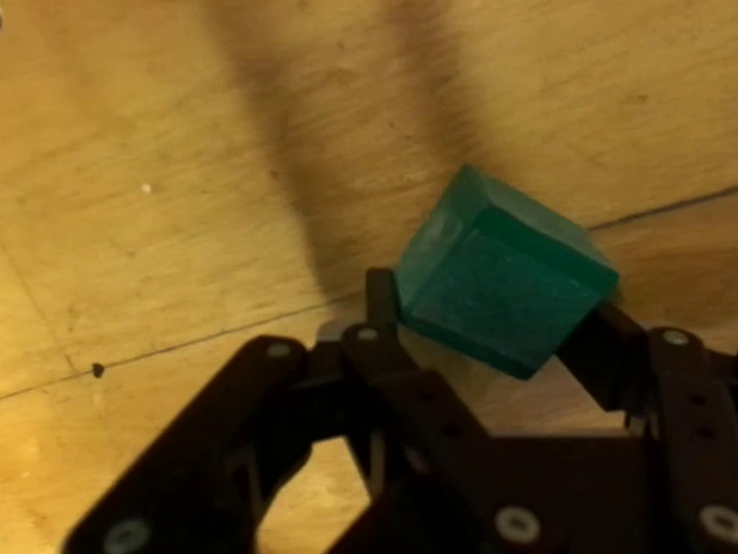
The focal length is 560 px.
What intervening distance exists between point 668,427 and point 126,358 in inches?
7.31

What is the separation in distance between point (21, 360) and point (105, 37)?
12.9 centimetres

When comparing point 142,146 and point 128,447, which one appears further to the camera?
point 128,447

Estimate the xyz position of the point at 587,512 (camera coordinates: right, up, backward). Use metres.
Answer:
(0.031, -0.033, -0.079)

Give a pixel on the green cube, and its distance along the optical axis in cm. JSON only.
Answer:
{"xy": [505, 285], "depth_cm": 13.8}

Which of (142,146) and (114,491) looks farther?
(142,146)

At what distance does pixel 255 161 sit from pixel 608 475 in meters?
0.14

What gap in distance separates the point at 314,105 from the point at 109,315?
110 mm

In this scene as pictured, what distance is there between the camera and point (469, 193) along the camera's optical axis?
0.15 m

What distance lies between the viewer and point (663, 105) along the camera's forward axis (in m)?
0.15

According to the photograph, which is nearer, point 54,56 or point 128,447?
point 54,56

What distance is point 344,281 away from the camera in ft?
0.60

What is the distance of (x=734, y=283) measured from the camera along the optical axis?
0.16 m

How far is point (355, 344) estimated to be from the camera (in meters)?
0.12

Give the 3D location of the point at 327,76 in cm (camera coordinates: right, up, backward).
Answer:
(-1.2, 5.9, -16.5)

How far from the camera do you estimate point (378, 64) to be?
16.2 cm

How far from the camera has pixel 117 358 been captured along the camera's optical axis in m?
0.21

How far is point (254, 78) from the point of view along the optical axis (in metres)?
0.17
